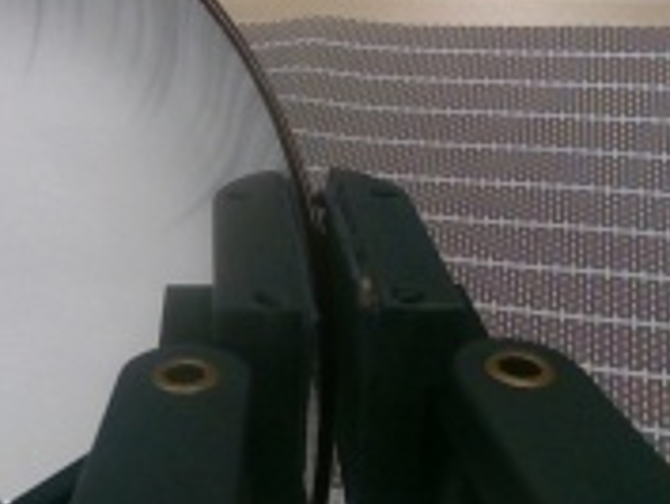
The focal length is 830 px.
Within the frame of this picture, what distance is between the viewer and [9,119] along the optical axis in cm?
15.8

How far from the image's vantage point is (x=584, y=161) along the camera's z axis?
0.768 ft

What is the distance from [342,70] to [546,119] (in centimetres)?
6.5

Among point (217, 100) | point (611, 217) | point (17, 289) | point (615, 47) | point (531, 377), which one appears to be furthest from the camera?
point (615, 47)

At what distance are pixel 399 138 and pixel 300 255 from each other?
165 millimetres

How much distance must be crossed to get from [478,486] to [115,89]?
11.0 centimetres

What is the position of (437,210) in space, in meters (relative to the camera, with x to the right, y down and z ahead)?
(0.027, -0.012, 0.231)

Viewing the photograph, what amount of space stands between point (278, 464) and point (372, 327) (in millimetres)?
15

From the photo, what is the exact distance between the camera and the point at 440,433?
0.08 meters

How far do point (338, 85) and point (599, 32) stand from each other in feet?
0.27

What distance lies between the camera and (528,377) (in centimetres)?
7.3

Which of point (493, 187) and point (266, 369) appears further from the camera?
point (493, 187)

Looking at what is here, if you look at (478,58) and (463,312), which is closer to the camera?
(463,312)

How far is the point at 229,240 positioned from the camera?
0.291 feet

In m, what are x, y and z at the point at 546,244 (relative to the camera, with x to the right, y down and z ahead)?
(0.053, -0.003, 0.221)

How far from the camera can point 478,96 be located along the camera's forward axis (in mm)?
252

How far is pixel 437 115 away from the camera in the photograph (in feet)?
0.82

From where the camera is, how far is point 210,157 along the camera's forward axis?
0.461 feet

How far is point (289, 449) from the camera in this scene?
0.255 feet

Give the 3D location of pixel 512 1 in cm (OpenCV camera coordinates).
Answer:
(5.8, -8.2, 27.3)

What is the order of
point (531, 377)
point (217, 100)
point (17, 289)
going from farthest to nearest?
point (17, 289), point (217, 100), point (531, 377)

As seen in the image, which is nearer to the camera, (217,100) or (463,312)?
(463,312)
